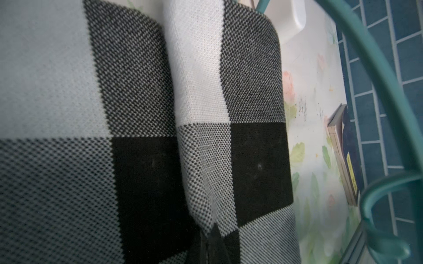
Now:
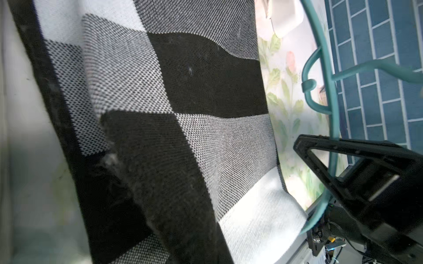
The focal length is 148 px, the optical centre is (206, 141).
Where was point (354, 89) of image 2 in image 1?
[370, 118]
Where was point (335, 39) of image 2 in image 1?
[346, 54]
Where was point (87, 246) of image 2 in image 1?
out of view
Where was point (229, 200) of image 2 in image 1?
out of view
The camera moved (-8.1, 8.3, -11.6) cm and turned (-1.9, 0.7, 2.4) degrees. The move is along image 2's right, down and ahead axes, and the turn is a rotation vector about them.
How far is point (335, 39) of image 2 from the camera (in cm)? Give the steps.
In image 1: (346, 54)
Lens distortion: small, but non-square pixels can throw off triangulation
Depth ≈ 55.4 cm
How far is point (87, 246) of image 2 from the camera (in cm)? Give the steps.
In image 1: out of view, so can't triangulate
Depth ≈ 10.6 cm
